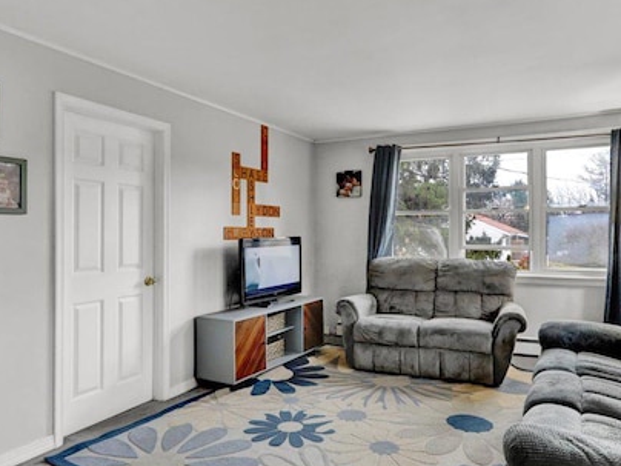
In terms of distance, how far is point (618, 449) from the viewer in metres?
1.53

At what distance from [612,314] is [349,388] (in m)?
2.61

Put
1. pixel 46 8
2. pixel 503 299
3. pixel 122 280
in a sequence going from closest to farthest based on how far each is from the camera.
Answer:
pixel 46 8
pixel 122 280
pixel 503 299

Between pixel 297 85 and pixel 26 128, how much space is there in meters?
1.87

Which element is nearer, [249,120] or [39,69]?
[39,69]

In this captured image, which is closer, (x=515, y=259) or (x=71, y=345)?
(x=71, y=345)

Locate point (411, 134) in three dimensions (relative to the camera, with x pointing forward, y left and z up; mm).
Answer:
(5521, -1186, 1152)

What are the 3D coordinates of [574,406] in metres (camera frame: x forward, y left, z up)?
(2.27, -1.27, -0.84)

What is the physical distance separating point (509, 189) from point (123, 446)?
4275 millimetres

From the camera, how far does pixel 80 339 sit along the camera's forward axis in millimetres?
3344

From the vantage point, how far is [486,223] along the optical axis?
5231mm

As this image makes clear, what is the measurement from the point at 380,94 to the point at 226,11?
1814 millimetres

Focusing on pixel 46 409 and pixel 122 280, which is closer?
pixel 46 409

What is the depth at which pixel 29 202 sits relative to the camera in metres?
2.92

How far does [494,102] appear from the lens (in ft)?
13.7

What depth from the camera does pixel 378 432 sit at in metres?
3.13

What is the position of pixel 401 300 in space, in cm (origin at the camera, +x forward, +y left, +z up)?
(497, -96, -70)

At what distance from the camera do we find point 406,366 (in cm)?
432

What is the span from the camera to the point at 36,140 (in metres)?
2.94

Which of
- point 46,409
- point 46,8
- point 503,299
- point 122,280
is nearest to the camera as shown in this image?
point 46,8

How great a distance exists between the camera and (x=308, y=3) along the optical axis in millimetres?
2380

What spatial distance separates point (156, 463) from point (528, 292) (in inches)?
151

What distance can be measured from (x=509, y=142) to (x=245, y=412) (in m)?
3.74
